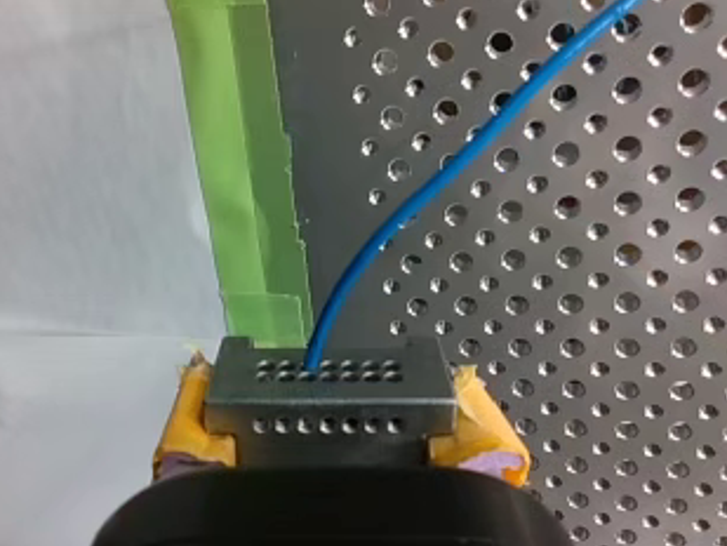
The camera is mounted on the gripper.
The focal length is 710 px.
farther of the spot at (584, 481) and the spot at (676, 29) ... The spot at (584, 481).
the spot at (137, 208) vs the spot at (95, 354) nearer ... The spot at (137, 208).
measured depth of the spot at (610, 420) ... 303 mm.
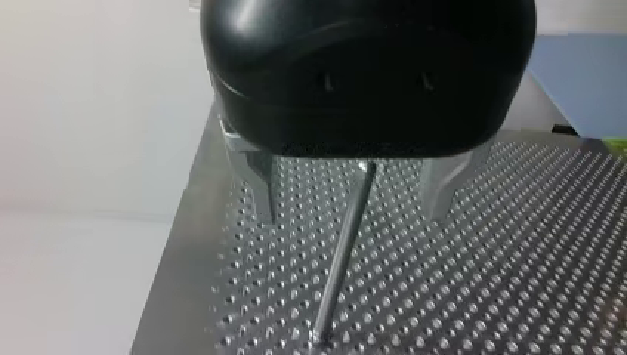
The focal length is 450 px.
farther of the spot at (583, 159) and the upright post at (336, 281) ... The spot at (583, 159).
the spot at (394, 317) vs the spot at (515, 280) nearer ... The spot at (394, 317).
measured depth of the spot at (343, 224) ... 282 mm.
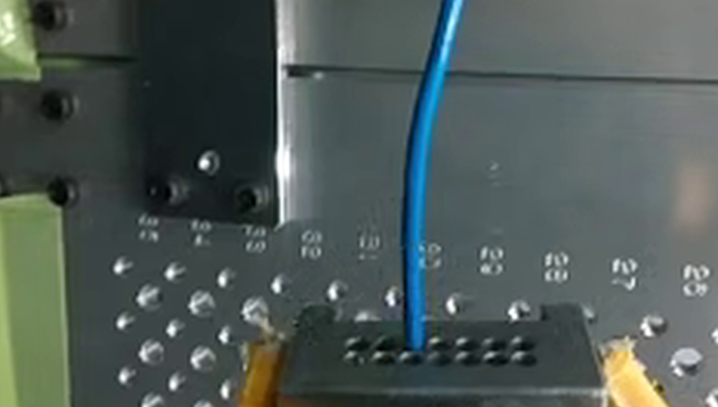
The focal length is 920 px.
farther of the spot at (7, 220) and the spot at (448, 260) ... The spot at (7, 220).
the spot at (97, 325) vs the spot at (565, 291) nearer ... The spot at (565, 291).
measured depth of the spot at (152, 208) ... 313 mm.
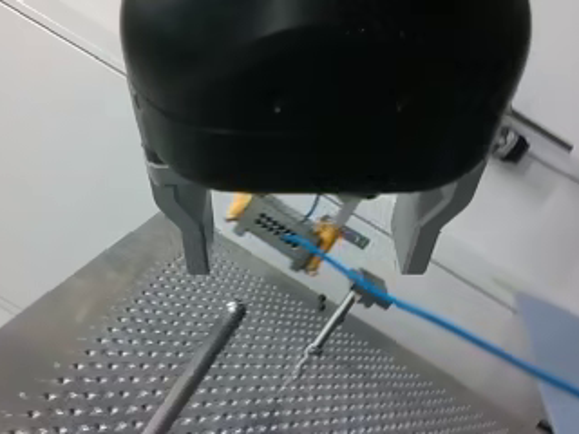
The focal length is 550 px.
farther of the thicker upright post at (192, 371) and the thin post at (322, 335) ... The thin post.
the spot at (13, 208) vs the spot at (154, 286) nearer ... The spot at (154, 286).
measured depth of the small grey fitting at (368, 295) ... 560 mm.
